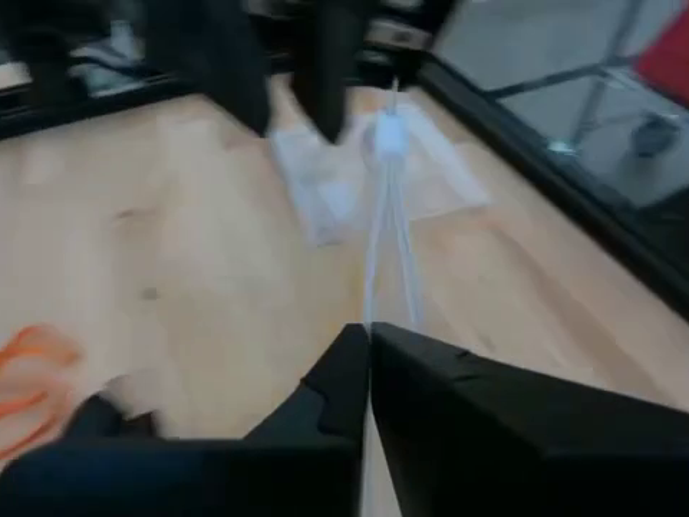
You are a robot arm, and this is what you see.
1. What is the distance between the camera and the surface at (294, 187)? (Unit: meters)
0.403 metres
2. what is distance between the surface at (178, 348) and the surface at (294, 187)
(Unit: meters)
0.173 metres
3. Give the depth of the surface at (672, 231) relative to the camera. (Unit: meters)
0.577 metres
